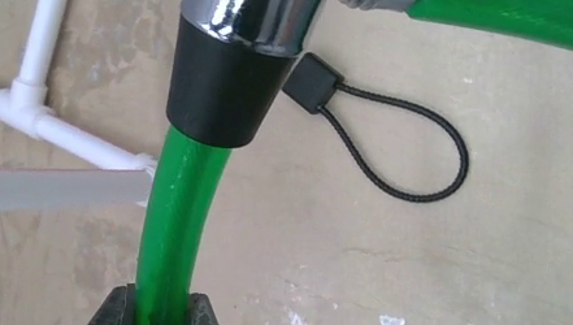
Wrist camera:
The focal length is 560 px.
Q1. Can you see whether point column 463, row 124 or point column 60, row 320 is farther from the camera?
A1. point column 60, row 320

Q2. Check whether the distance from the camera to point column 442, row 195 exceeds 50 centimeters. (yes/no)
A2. no

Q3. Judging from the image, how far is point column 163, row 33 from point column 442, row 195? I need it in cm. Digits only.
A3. 26.5

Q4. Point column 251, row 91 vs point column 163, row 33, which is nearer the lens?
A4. point column 251, row 91

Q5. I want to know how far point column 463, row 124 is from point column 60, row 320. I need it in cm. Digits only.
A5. 41.4

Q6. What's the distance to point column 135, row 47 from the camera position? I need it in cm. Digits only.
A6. 49.5

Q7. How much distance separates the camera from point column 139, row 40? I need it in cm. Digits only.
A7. 49.3

